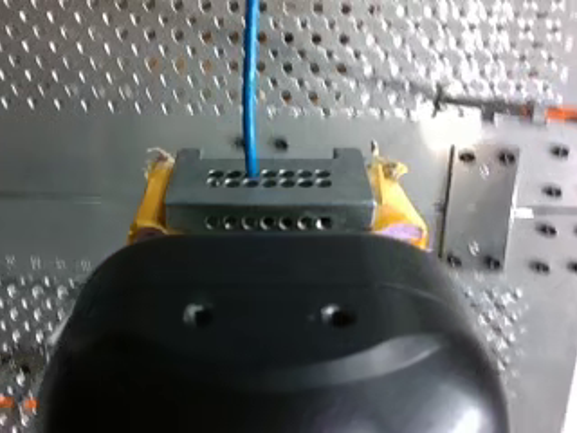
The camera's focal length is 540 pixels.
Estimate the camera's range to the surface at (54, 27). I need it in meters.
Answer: 0.384
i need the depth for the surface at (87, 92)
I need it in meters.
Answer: 0.397
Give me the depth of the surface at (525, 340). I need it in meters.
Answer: 0.467
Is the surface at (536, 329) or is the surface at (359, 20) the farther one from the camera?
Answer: surface at (536, 329)
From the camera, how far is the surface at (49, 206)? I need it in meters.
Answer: 0.417
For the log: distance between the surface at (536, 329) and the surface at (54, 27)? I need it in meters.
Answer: 0.447
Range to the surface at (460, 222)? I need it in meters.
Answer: 0.435
